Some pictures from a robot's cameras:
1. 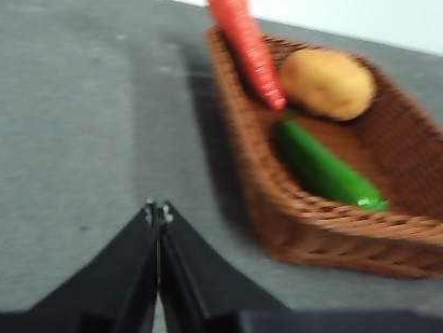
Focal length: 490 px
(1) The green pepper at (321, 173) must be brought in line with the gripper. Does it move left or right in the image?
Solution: left
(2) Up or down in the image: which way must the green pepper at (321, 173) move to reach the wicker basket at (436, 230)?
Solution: down
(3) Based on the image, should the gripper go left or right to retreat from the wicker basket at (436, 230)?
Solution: left
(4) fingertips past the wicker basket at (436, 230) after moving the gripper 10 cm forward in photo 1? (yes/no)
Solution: no
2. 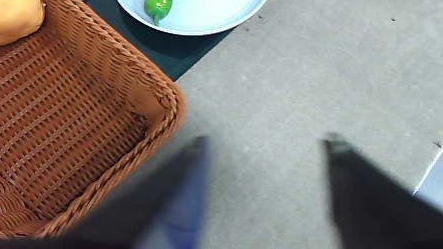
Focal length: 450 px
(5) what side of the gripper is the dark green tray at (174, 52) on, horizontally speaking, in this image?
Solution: left
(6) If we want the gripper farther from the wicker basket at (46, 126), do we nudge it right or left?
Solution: right
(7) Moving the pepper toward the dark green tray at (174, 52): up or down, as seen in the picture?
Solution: down
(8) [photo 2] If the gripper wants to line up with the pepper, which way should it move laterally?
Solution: left
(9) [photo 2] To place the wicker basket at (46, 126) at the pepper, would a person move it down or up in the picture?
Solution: up
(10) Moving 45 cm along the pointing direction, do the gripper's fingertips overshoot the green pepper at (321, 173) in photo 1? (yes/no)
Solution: yes
